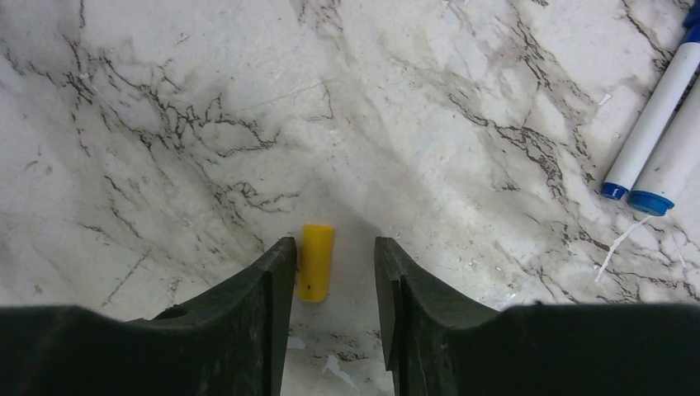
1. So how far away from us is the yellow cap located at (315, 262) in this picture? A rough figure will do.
~0.15 metres
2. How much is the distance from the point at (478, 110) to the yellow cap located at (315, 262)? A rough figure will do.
~0.10 metres
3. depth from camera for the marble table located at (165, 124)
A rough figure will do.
~0.15 metres
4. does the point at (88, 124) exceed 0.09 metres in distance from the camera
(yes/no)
yes
